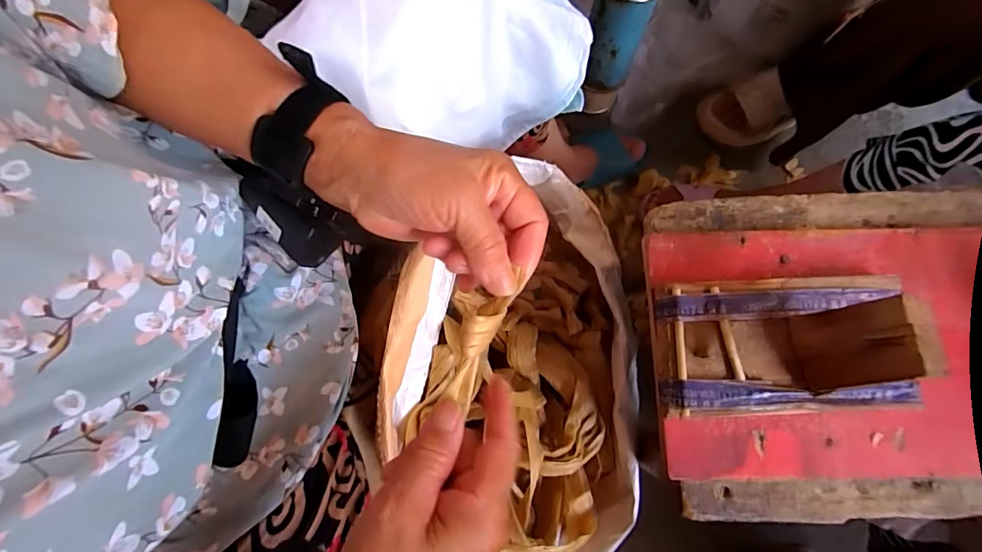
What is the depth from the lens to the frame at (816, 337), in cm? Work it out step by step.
Opposite edges: (653, 350), (939, 337)
Real span parallel to the image plane ≈ 16.6 cm
Span in pixels = √((939 − 653)² + (350 − 337)²) = 286 px
Focal length ≈ 460 px
Depth = focal length × real span / span in pixels = 460 × 16.6 / 286 = 26.7 cm
